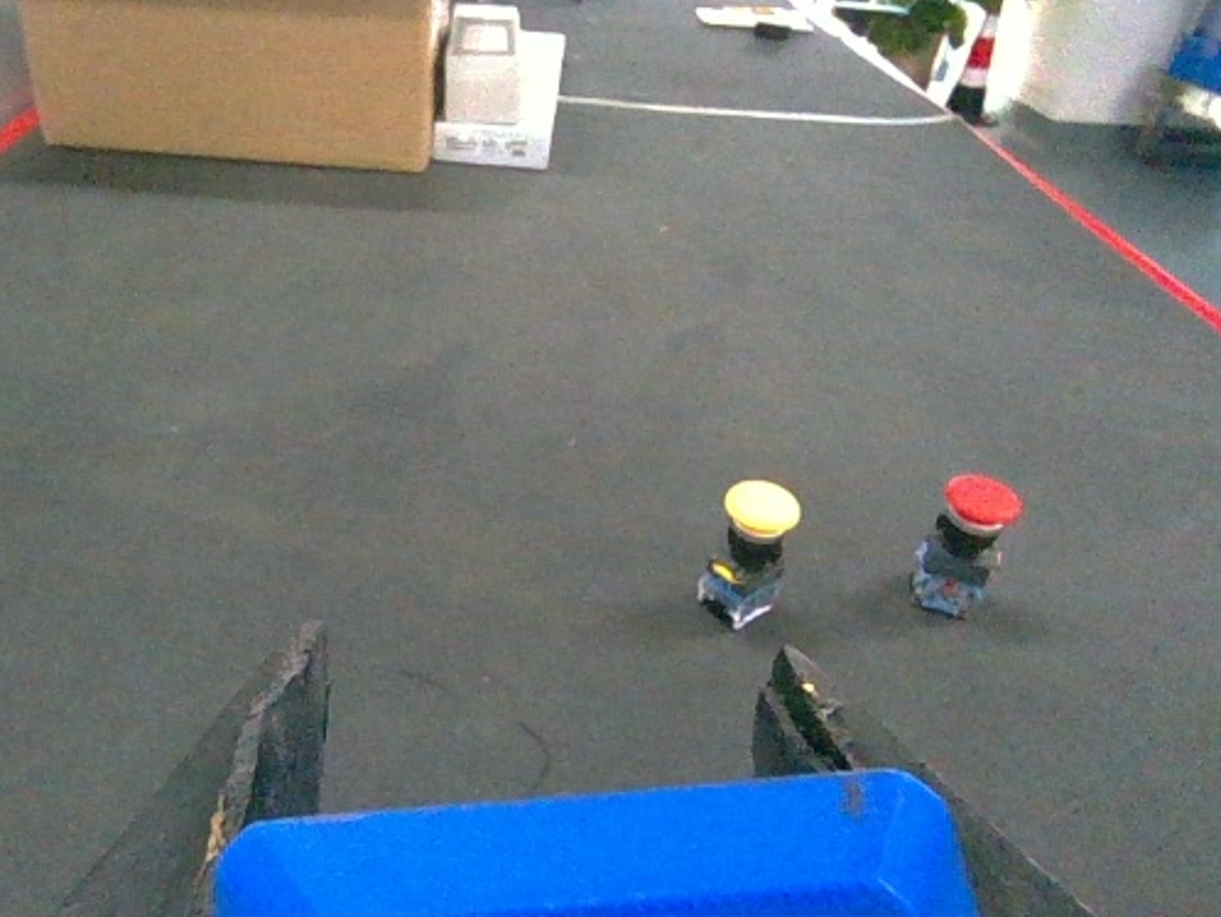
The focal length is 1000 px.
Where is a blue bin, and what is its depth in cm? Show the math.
Location: (780, 903)
Opposite edges: (216, 899), (972, 899)
Size in the image = 972 - 216 = 756 px
True size ~ 4.8 cm
Distance from the camera = focal length * true size / size in the image = 1000 * 4.8 / 756 = 6.3 cm
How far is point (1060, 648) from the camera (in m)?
0.557
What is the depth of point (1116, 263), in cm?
103.6
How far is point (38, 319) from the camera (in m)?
0.830
